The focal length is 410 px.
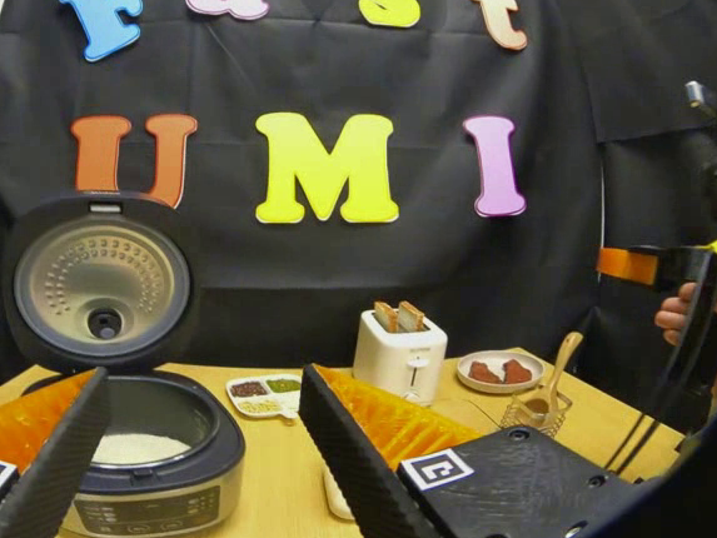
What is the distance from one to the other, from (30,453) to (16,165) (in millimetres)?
1032

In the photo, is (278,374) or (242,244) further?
(242,244)

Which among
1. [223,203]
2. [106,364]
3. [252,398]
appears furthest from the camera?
[223,203]

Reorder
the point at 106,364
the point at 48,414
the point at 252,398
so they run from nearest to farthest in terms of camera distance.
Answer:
1. the point at 48,414
2. the point at 106,364
3. the point at 252,398

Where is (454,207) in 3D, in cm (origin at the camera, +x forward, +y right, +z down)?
(102.9, 26.1, -17.0)

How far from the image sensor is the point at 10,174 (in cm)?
68.4

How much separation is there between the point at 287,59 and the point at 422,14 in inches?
18.45

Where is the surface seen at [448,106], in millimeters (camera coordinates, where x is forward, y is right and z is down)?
(1012, 279, -479)

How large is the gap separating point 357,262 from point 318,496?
25.48 inches

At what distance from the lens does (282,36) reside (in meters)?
0.859

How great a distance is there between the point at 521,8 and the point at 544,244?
0.891 meters

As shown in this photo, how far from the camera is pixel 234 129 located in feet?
2.874

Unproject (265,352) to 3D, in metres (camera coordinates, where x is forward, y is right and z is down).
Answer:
(0.950, -0.214, 0.235)

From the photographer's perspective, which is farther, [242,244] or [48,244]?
[242,244]

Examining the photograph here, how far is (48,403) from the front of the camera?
9.4 cm

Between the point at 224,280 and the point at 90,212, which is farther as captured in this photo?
the point at 224,280

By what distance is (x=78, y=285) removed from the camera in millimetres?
354

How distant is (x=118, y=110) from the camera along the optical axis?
77.6cm

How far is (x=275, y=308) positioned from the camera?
0.938 meters

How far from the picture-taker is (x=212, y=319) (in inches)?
35.55

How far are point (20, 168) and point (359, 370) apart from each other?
38.18 inches

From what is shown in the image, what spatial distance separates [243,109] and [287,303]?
549 millimetres

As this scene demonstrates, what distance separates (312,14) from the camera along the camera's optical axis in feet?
2.864
